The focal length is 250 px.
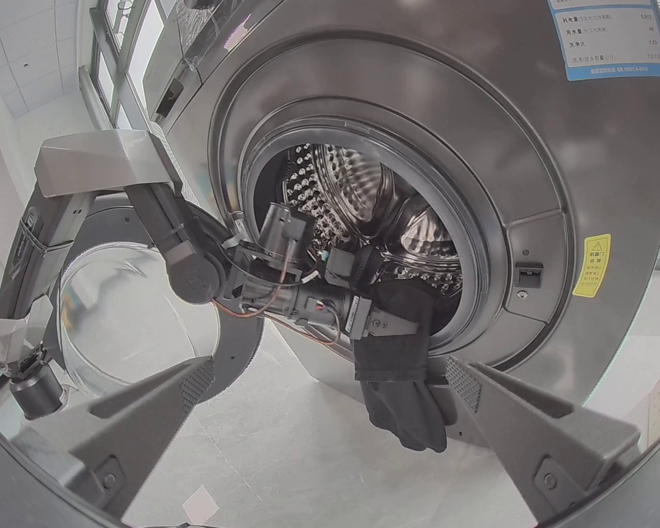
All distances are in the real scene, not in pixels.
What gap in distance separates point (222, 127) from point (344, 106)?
0.561 feet

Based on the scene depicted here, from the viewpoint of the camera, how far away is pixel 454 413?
35.7cm

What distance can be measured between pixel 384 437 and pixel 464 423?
0.711 feet

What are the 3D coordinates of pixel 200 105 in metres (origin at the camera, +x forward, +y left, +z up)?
(0.246, 0.160, 0.192)

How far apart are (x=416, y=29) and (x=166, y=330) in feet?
1.630

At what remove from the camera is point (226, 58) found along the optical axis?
0.592 feet

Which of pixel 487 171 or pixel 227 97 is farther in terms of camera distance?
pixel 227 97

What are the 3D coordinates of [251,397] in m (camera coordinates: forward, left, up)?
(0.727, 0.243, -0.425)

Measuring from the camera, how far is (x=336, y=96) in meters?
0.166

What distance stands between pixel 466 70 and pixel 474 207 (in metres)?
0.094

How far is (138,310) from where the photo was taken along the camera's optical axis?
0.348 m

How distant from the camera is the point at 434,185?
0.547 ft

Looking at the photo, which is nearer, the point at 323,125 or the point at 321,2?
the point at 321,2

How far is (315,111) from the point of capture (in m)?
0.186

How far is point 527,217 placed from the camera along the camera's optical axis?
142 millimetres

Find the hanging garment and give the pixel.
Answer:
[401,384]

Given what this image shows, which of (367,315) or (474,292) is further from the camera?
(367,315)

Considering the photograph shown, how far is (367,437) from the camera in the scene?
1.720 feet
